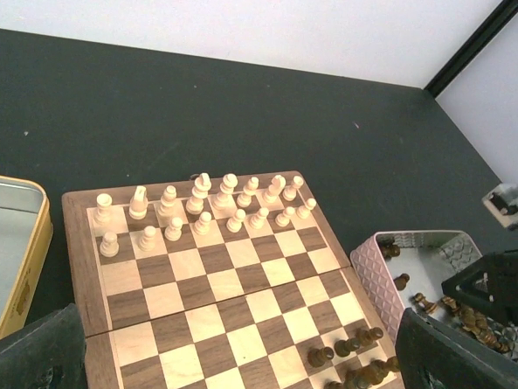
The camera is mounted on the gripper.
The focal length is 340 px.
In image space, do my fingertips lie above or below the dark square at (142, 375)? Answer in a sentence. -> The fingertips appear above the dark square at (142, 375) in the picture.
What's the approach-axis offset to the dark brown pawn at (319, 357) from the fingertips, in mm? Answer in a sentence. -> The forward offset of the dark brown pawn at (319, 357) from the gripper's fingertips along the tool axis is 148 millimetres.
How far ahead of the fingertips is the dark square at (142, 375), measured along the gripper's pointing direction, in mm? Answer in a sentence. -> The along-axis distance from the fingertips to the dark square at (142, 375) works out to 111 millimetres.
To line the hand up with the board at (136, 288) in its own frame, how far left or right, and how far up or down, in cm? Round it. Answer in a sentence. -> The sideways and vertical offset from the gripper's axis to the board at (136, 288) is 9 centimetres left and 12 centimetres down.
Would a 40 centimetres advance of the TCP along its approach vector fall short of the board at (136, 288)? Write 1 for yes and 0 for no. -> 0
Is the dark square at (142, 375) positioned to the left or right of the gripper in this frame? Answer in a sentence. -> In this image, the dark square at (142, 375) sits on the gripper's left.
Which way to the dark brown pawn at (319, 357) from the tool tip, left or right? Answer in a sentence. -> To grasp the dark brown pawn at (319, 357), the jaws have to slide right.
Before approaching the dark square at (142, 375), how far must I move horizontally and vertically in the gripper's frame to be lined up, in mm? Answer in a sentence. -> To line the gripper up with the dark square at (142, 375) in its own frame, it should move 78 millimetres left and 158 millimetres down.
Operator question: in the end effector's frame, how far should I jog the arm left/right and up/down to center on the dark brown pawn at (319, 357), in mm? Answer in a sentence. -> The sideways and vertical offset from the gripper's axis to the dark brown pawn at (319, 357) is 68 millimetres right and 178 millimetres down.
